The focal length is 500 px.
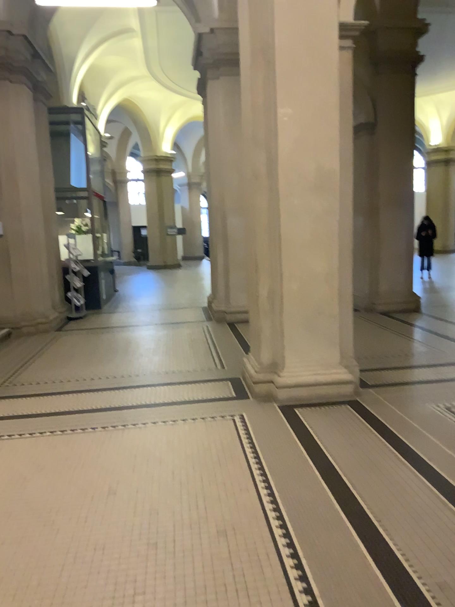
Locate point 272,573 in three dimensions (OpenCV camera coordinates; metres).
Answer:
(0.20, 1.23, 2.23)

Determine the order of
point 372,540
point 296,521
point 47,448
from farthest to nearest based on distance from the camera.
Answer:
point 47,448
point 296,521
point 372,540

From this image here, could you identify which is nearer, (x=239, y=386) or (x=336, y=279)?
(x=336, y=279)

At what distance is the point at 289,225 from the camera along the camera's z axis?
4.29 meters

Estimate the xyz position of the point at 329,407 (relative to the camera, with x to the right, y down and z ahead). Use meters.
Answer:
(0.87, 0.94, 4.27)

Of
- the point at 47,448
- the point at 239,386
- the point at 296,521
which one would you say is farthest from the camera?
the point at 239,386

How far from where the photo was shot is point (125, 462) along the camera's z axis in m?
3.39

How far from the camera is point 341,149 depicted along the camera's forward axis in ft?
14.2

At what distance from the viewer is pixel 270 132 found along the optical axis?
428 centimetres

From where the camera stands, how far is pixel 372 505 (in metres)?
2.75

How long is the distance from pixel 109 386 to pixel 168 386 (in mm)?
590

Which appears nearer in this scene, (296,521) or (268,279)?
(296,521)

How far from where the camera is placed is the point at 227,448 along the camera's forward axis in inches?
140

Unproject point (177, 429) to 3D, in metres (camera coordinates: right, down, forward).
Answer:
(-0.38, 1.04, 3.94)

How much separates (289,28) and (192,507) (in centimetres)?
369

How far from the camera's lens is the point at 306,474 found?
311cm

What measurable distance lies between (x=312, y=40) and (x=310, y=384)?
9.47 feet

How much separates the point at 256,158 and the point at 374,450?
2.63 m

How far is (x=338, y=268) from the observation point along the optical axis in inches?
175

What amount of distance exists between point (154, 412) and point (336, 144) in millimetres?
2778

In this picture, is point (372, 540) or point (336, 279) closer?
point (372, 540)

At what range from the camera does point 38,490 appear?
3.05 m

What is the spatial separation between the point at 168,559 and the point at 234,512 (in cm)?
49
